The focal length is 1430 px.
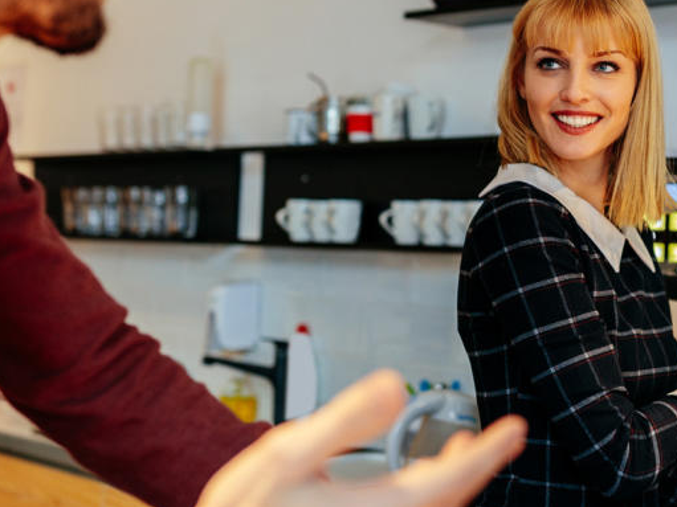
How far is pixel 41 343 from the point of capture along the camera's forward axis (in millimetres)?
1187

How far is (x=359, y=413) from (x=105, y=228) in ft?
13.2

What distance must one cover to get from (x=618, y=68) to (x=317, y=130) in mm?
2052

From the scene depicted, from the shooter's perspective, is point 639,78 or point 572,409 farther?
point 639,78

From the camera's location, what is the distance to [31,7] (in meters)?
0.88

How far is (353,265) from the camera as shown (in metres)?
3.96

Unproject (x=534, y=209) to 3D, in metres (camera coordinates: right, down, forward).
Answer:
(0.24, -0.05, 1.73)

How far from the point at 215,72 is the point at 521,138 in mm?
2649

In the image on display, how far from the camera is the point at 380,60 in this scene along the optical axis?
3867 mm

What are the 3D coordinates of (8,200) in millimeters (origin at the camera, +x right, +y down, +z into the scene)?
(-257, -42, 1145)

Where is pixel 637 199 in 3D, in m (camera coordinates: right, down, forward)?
(0.41, -0.07, 1.92)

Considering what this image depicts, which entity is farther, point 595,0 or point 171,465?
point 595,0

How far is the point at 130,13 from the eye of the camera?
4.88m

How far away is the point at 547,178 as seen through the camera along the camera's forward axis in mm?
1823

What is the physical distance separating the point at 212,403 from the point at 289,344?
8.84 feet

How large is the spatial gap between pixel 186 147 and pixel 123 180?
19.4 inches

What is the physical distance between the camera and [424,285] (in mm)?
3736

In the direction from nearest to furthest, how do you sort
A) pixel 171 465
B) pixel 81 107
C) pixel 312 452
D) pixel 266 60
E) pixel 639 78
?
1. pixel 312 452
2. pixel 171 465
3. pixel 639 78
4. pixel 266 60
5. pixel 81 107

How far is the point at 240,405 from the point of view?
13.4ft

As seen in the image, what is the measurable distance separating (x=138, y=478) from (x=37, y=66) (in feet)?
14.2

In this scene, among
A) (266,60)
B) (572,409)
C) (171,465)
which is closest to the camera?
(171,465)

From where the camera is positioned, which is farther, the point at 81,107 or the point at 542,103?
the point at 81,107

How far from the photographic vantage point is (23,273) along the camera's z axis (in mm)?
1172
